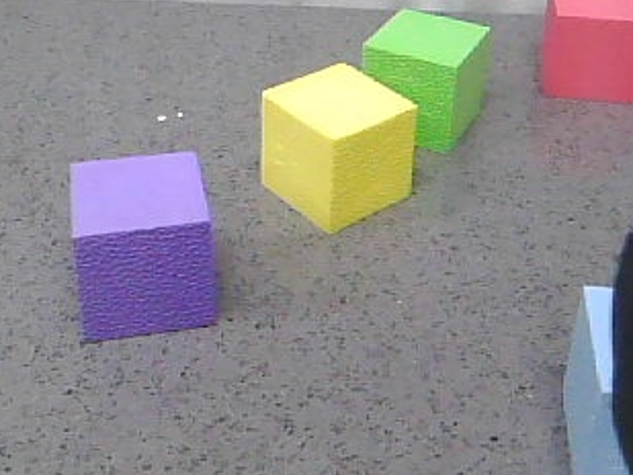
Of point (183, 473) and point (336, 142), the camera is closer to point (183, 473).
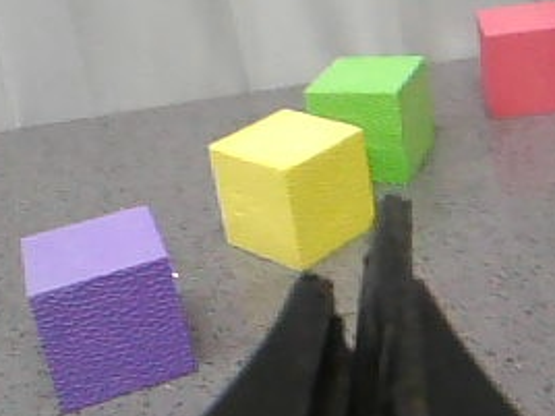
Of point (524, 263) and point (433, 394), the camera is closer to point (433, 394).
